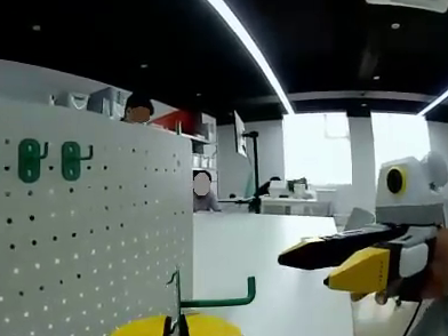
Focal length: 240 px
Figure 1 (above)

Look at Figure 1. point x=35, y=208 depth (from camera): 0.18 m
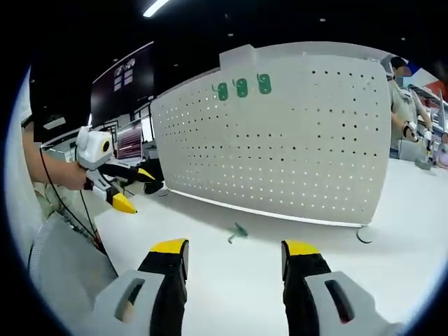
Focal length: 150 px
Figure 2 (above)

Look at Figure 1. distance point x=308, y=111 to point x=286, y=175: 1.68 m
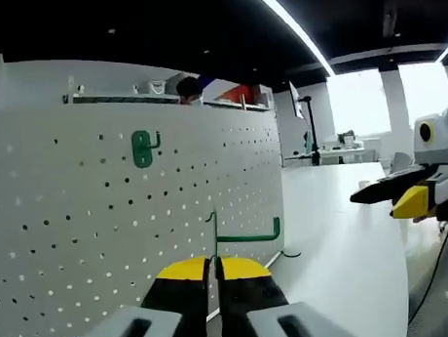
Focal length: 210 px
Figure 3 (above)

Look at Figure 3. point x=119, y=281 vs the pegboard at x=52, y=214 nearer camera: the pegboard at x=52, y=214
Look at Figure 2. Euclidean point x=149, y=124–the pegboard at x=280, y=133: 6.02 m
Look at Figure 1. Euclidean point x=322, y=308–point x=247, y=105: 5.21 m
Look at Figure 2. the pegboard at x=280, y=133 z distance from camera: 0.28 m
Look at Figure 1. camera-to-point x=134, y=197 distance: 0.32 m
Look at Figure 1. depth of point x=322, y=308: 0.47 m
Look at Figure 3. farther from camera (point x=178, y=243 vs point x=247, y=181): point x=247, y=181
